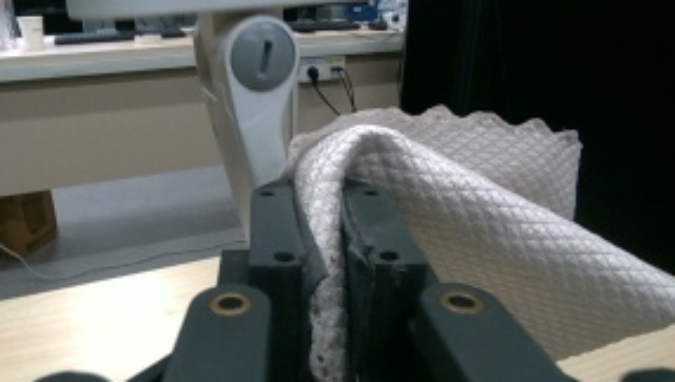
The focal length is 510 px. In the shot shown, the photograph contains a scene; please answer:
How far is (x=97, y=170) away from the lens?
157.8 centimetres

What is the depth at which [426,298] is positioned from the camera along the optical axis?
0.239 feet

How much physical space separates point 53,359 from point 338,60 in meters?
1.521

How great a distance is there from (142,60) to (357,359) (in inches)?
62.35

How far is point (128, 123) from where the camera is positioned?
1563 mm

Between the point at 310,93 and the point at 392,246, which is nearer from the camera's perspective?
the point at 392,246

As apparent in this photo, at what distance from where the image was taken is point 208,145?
1720mm

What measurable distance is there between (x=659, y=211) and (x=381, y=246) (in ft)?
4.592

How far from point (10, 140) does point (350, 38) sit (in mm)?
1160

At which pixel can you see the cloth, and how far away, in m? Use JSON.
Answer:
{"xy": [470, 232], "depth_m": 0.120}

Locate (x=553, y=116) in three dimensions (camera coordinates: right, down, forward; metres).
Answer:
(0.576, -0.201, 1.461)

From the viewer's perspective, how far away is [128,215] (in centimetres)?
212.2

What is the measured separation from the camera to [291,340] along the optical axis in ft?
0.257

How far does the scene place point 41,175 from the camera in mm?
1503

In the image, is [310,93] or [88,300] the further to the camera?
[310,93]

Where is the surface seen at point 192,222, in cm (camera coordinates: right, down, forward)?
(-60.9, 13.4, 208.9)

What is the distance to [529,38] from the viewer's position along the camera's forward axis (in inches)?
58.24

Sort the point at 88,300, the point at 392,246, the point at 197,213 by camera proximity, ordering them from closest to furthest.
the point at 392,246
the point at 88,300
the point at 197,213
